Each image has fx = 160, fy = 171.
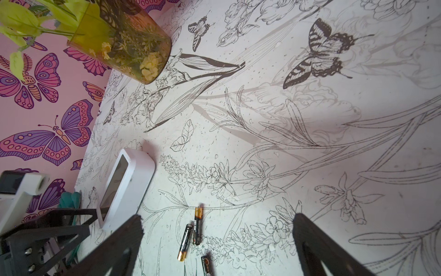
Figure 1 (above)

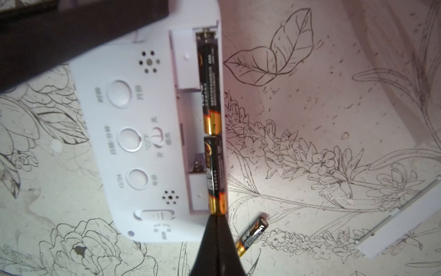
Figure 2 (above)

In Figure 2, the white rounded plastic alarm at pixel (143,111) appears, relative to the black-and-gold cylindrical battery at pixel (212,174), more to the left.
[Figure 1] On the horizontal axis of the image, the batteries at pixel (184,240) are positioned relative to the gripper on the left.
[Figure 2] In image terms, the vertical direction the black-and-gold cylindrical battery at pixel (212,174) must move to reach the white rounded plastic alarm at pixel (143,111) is up.
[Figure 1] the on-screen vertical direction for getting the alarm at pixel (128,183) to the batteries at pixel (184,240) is down
